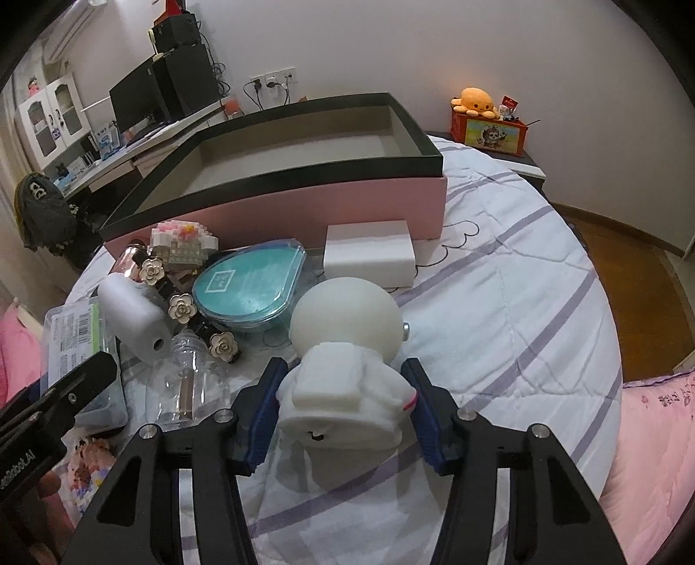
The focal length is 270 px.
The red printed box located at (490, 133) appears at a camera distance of 0.851 m.
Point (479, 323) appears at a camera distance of 0.128 m.
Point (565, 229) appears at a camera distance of 0.165 m.
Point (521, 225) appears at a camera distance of 0.168 m.
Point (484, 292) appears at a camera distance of 0.139 m.
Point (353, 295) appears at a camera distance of 0.103 m.
